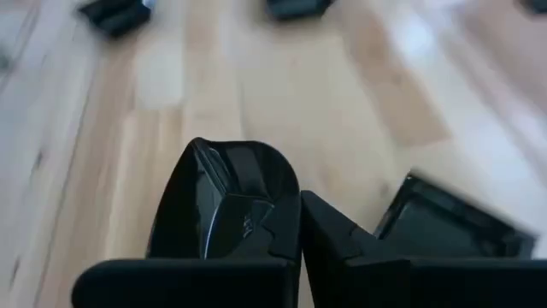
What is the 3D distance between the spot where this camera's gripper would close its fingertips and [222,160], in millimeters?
48

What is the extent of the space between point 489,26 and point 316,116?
177mm

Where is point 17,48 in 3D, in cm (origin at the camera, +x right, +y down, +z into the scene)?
(-24.9, -10.5, 26.5)

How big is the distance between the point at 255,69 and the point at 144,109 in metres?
0.091

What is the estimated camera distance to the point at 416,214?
145mm

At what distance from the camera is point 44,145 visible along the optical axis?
7.86 inches

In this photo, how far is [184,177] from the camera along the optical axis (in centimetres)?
14.1

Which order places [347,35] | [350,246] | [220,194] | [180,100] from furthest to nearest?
[347,35], [180,100], [220,194], [350,246]

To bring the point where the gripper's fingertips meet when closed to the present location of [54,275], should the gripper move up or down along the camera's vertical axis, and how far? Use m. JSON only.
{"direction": "down", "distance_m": 0.046}

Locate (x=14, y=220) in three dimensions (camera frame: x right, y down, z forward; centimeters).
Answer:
(-16.1, 3.9, 17.0)

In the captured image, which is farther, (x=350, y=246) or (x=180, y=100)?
(x=180, y=100)

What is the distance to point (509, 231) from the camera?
133mm

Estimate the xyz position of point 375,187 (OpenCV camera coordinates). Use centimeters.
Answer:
(5.9, 1.8, 16.4)

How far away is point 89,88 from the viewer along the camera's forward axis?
0.747ft

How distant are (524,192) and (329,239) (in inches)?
6.13

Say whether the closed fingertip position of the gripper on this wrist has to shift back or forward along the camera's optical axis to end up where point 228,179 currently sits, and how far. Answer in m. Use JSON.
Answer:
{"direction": "forward", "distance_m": 0.024}

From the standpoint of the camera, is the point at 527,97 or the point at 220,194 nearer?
the point at 220,194

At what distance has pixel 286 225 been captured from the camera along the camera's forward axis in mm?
75

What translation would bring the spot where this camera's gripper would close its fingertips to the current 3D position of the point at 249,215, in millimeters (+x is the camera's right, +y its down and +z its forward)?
(-22, 8, 17)

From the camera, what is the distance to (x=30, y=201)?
17.6 cm

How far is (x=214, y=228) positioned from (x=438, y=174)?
134 millimetres

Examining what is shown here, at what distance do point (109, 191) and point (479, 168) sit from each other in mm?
230

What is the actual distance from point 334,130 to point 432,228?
0.082 meters

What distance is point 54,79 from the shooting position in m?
0.237

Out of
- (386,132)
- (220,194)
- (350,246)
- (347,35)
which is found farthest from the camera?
(347,35)

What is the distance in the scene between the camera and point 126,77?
9.10 inches
